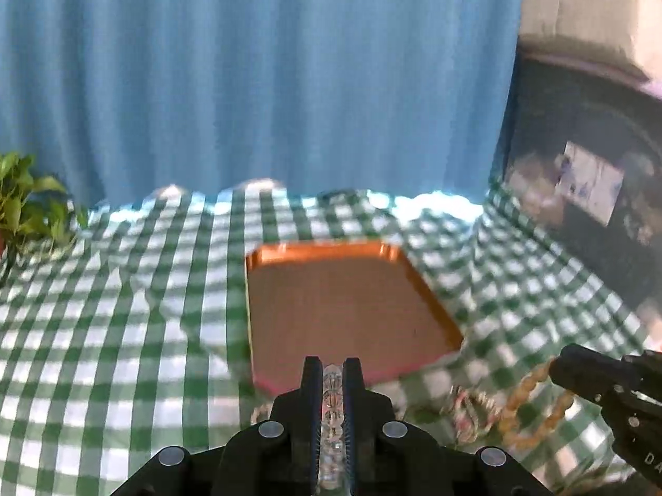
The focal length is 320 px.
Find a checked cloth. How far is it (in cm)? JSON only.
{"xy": [91, 356], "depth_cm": 30.8}
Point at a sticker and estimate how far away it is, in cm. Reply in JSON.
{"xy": [588, 181], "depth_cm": 44.7}
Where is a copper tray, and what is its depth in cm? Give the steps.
Location: (335, 301)
Edges: (249, 321), (440, 304)
Size in pixels = sqrt((440 - 249)^2 + (321 - 304)^2) = 192 px
Actual size ≈ 25.4 cm
Depth = focal length * actual size / size in pixels = 320 * 25.4 / 192 = 42.3 cm
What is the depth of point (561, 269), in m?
0.528
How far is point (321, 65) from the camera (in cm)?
46.9
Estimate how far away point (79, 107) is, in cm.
40.9
